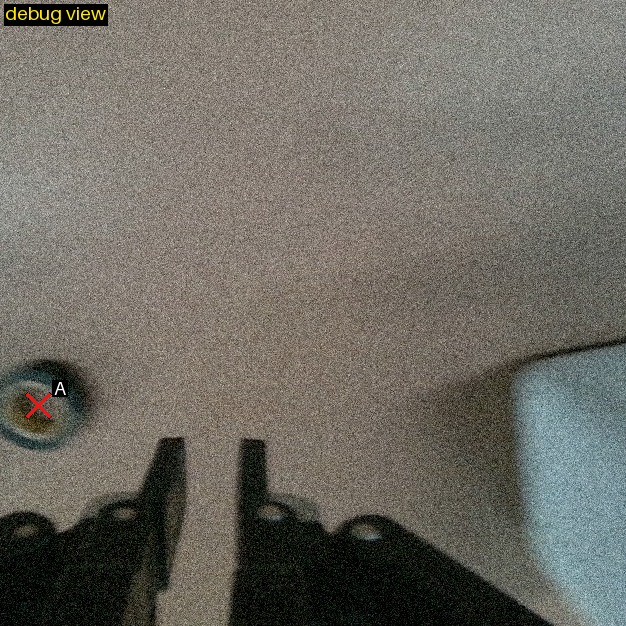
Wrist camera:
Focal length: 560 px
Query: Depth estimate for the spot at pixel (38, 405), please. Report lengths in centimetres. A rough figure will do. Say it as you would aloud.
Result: Thirty-four centimetres.
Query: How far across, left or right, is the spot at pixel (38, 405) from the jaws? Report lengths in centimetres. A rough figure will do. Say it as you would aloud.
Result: Twelve centimetres left.
